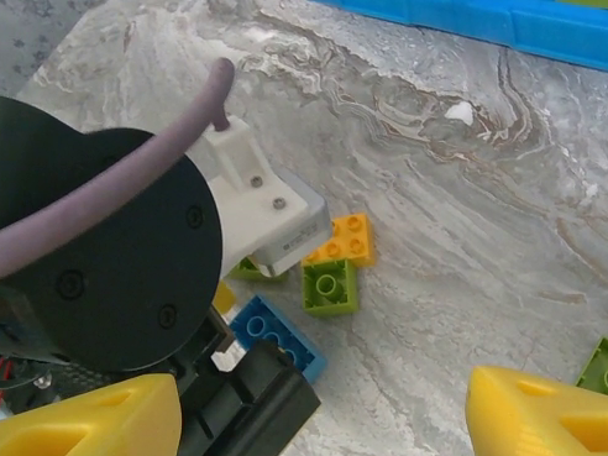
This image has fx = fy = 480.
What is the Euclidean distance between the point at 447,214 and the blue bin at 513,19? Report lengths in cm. Close to 13.5 cm.
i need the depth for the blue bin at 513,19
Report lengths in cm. Roughly 30.5 cm.
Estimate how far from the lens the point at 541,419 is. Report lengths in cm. Around 6.9 cm.
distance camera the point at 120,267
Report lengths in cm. 11.0 cm from the camera.
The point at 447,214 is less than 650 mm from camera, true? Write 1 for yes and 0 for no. 1
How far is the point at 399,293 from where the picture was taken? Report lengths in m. It's 0.313 m away.
